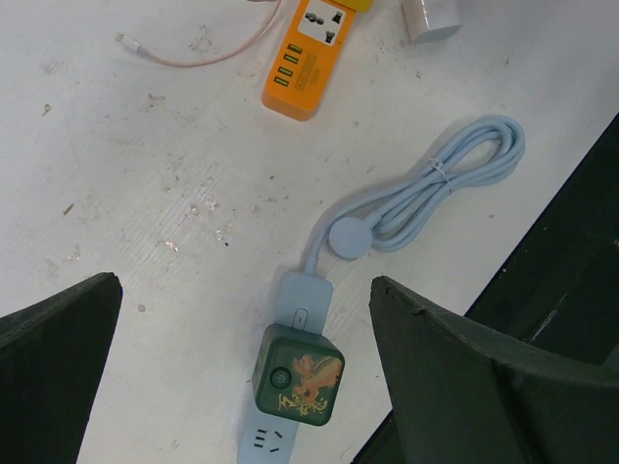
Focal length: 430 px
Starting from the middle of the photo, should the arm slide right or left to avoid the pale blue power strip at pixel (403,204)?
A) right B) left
B

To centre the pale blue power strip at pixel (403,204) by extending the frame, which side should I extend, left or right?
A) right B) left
A

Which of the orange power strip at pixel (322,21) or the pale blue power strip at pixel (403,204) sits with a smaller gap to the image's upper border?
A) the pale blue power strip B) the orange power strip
B

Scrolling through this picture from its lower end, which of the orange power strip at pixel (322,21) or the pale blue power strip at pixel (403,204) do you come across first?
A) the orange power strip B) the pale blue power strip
B

